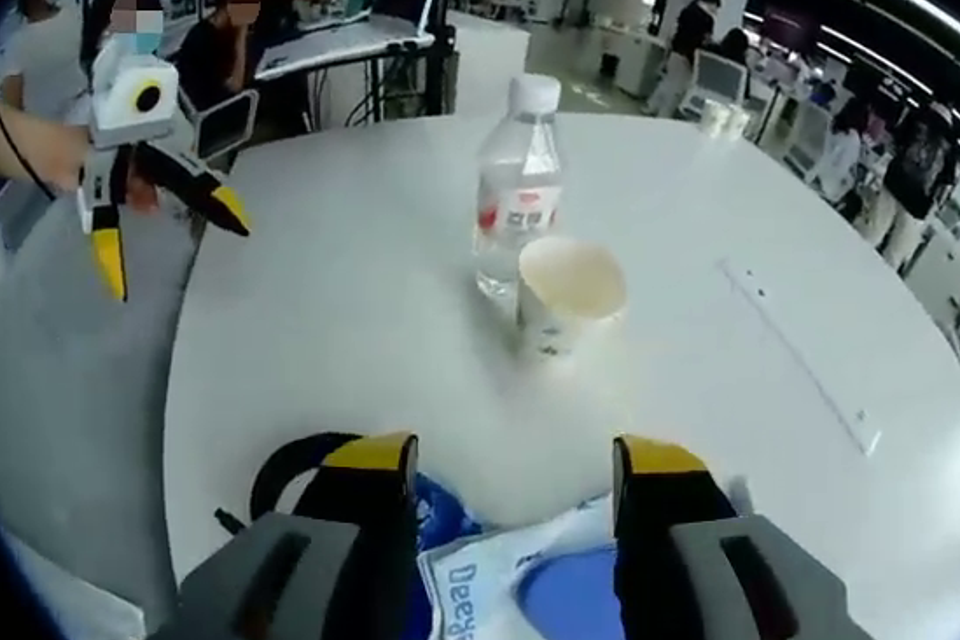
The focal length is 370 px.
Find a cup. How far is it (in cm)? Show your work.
Pixel: (569, 278)
Edges: (570, 238), (570, 355)
Apparent span = 355 - 238 = 117 px
Actual span: about 7.8 cm
Depth = focal length * actual span / apparent span = 370 * 7.8 / 117 = 24.7 cm
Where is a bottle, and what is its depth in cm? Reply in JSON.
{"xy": [518, 161], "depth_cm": 22.4}
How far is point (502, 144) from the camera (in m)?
0.226
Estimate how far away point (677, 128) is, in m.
0.761
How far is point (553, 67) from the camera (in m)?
4.163
